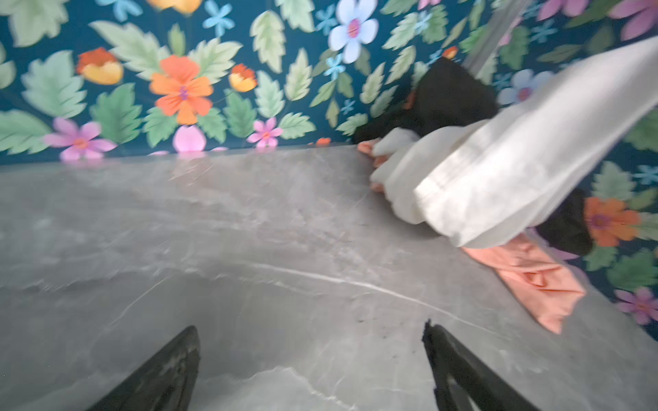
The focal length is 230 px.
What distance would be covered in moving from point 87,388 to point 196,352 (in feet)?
0.50

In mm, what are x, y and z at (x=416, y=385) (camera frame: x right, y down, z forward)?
(97, 160, 222)

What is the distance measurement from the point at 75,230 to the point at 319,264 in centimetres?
25.3

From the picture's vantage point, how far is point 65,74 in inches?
9.69

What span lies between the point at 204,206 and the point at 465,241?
31.7cm

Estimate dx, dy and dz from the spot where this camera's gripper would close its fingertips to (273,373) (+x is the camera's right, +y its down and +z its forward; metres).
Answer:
(-0.035, 0.082, 0.104)

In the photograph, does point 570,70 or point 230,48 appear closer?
point 570,70

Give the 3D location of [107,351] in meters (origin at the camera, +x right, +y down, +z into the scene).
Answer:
(-0.162, 0.104, 0.179)

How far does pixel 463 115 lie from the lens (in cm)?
33.4

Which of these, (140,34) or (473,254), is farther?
(473,254)

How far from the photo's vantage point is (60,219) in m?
0.23

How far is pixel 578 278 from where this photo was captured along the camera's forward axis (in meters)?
0.41

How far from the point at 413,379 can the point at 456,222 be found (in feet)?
0.52

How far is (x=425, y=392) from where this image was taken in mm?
220

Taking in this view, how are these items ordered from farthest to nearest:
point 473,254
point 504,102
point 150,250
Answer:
point 504,102 > point 473,254 > point 150,250

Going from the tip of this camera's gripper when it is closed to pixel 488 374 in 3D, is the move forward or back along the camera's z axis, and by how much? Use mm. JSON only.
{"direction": "back", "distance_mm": 27}

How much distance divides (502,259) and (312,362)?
319 millimetres

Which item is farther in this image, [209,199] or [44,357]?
[209,199]

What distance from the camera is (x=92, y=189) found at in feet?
0.86

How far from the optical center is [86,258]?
215mm

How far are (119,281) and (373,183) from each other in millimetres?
358

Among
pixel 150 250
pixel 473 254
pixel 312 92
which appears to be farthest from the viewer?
pixel 312 92

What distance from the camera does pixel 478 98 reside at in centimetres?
33.2

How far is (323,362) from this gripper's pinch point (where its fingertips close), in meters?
0.14

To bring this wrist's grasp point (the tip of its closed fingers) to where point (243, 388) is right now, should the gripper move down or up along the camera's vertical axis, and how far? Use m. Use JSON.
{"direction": "down", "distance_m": 0.086}

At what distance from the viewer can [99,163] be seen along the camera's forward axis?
0.29m

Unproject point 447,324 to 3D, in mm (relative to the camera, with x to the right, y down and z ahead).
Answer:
(156, 129, 273)
